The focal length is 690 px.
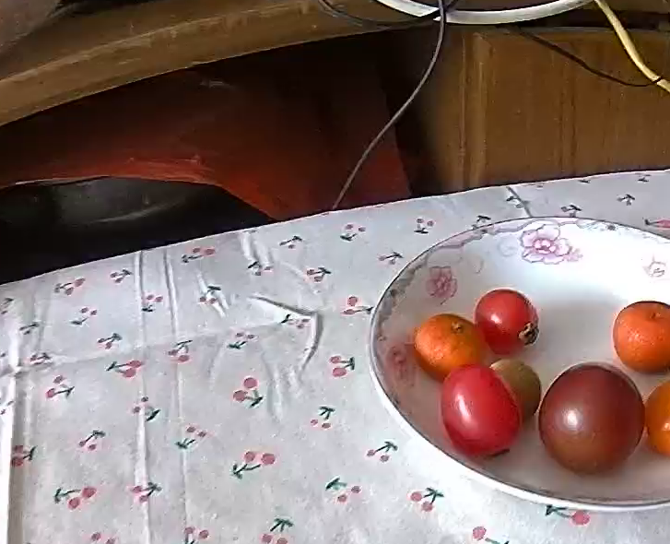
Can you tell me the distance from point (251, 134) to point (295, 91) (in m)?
0.086

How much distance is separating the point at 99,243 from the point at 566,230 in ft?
1.023

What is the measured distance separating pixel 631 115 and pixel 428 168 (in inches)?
6.87

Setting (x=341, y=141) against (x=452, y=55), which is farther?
(x=341, y=141)

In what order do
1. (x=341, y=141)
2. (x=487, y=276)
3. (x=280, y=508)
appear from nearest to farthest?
1. (x=280, y=508)
2. (x=487, y=276)
3. (x=341, y=141)

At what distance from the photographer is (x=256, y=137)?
0.456 metres

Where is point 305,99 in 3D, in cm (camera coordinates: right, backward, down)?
(-2.4, -53.1, -13.7)

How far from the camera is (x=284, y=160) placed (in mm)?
467

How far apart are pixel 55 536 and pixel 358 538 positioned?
4.94 inches

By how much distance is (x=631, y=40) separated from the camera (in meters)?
0.382

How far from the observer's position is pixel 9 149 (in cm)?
44.7

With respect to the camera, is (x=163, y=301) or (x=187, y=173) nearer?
(x=163, y=301)

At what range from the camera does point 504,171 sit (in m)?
0.429

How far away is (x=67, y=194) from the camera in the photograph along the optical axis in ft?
1.500

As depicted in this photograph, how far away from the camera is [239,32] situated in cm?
34.8

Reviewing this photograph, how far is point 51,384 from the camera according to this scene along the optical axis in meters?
0.324

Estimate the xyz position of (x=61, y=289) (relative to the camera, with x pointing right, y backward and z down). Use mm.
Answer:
(-161, -385, 5)

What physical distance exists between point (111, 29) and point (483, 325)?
0.259 meters

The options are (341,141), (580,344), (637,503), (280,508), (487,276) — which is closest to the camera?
(637,503)

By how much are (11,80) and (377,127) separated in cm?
30.2

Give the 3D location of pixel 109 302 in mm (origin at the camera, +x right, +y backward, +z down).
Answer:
(-126, -370, 13)

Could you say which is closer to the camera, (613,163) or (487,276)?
(487,276)

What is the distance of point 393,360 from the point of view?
0.283 meters
